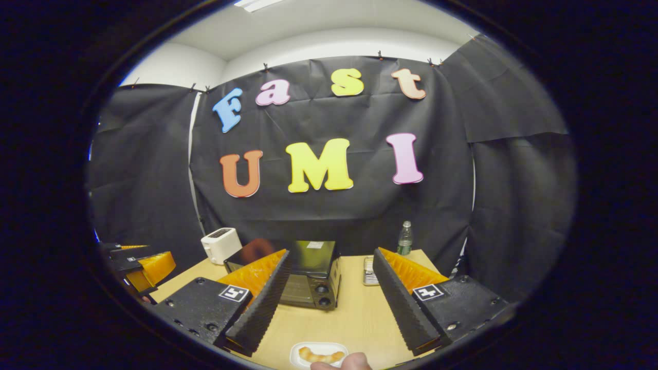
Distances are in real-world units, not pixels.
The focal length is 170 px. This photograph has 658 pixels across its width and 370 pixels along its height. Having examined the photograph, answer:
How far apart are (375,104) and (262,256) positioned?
0.948 meters

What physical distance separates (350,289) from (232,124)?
3.777ft

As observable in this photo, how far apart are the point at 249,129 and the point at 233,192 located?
439 mm

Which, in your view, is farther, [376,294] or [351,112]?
[351,112]

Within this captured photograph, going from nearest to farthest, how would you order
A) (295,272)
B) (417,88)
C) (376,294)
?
1. (295,272)
2. (376,294)
3. (417,88)

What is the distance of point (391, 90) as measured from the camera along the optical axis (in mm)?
734

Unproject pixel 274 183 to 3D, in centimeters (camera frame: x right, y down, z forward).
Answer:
(-29.9, -3.3, 84.2)

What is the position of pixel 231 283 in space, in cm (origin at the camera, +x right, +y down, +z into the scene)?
(-6.6, 7.1, 7.5)

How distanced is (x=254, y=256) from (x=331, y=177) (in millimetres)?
551

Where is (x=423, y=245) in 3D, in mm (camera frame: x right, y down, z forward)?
(534, 370, 776)

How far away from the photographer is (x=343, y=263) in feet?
2.179

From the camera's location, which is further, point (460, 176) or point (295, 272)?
point (460, 176)

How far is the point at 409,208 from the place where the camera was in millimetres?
776

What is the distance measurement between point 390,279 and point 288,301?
0.481m

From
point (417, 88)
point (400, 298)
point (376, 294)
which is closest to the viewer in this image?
point (400, 298)

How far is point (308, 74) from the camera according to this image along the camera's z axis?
2.504 ft

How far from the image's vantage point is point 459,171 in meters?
0.707

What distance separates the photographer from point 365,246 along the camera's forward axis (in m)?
0.821

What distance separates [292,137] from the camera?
2.702 feet

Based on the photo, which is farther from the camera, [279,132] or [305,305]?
[279,132]

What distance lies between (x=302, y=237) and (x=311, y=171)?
0.400 meters

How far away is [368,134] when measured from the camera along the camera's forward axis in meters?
0.783

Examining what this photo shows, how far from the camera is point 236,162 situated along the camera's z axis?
84.1cm
